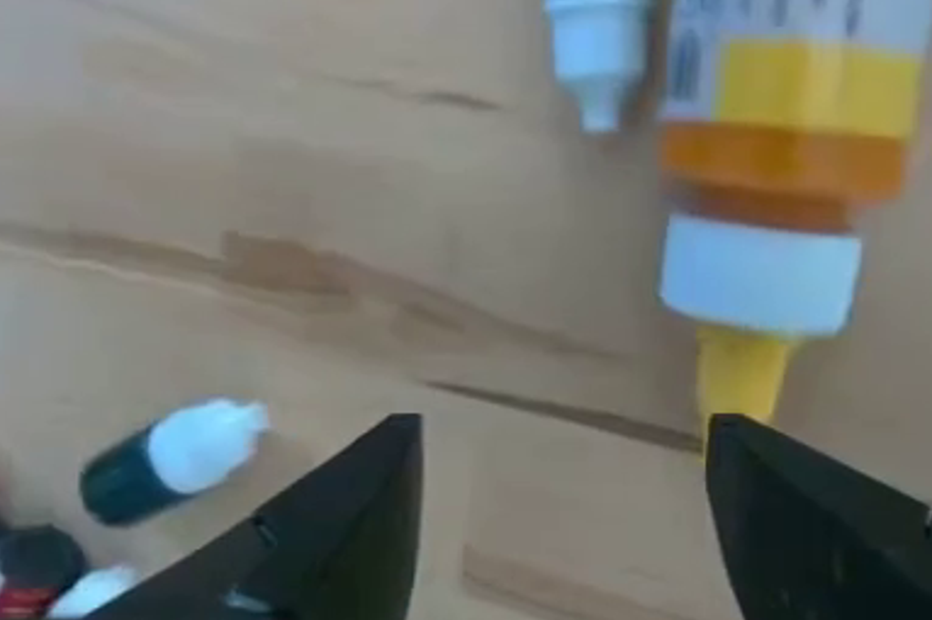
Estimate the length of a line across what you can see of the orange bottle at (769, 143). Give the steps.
True span ≈ 3.2 cm
Opposite edges: (662, 128), (906, 164)
Span in pixels = √((906 − 662)² + (164 − 128)²) = 247 px
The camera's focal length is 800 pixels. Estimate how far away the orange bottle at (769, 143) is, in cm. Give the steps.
Distance from the camera = focal length × true span ÷ span in pixels = 800 × 3.2 ÷ 247 = 10.4 cm
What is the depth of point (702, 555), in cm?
15.0
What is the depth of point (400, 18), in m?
0.15
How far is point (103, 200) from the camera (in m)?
0.18
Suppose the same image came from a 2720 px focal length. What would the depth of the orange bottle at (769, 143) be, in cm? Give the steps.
Distance from the camera = focal length × true span ÷ span in pixels = 2720 × 3.2 ÷ 247 = 35.2 cm
